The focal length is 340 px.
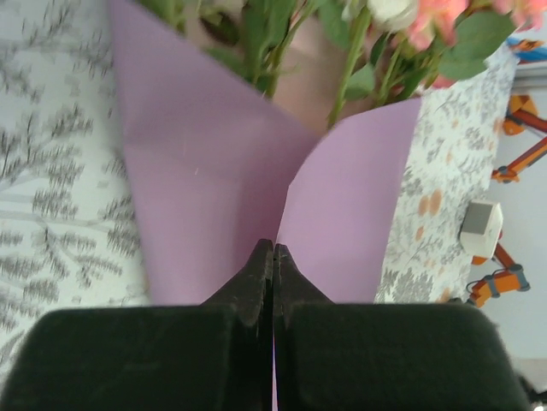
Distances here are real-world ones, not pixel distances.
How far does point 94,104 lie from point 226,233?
101 millimetres

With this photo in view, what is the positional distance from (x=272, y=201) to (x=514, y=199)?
677mm

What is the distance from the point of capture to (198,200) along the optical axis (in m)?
0.193

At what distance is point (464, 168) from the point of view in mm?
531

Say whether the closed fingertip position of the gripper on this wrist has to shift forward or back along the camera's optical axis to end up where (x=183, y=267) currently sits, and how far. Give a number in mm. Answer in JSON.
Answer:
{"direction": "forward", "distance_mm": 50}

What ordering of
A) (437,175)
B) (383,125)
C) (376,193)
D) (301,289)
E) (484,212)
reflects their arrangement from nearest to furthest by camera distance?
(301,289) < (383,125) < (376,193) < (437,175) < (484,212)

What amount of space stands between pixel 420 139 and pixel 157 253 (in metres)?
0.341

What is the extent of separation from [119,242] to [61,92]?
0.078 m

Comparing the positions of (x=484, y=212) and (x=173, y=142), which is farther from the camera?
(x=484, y=212)

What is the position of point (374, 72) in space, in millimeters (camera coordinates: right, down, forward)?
(83, -106, 265)

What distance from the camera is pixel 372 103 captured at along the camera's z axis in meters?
0.284

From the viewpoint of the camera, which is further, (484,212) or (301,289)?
(484,212)

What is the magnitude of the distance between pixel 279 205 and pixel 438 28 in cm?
18.8

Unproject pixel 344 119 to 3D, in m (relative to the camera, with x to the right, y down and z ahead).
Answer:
(0.056, -0.064, 0.249)

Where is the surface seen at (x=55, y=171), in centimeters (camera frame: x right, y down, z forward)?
(-9.9, -1.6, 15.2)

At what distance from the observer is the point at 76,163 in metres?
0.158

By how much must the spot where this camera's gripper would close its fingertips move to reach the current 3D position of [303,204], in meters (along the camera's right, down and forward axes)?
(0.023, -0.020, 0.097)

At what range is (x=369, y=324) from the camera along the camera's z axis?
41mm

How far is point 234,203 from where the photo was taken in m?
0.207

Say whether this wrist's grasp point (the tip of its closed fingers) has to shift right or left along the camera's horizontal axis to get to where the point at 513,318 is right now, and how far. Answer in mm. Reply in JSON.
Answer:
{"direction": "right", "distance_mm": 22}

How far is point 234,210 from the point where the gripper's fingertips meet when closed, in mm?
66

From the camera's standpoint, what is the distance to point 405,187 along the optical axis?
396 mm

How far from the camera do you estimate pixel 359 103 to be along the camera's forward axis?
0.899ft

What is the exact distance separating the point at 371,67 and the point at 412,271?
12.23 inches

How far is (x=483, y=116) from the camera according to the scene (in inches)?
21.45

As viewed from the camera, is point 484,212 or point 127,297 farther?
point 484,212

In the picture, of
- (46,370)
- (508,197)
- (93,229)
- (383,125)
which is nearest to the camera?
(46,370)
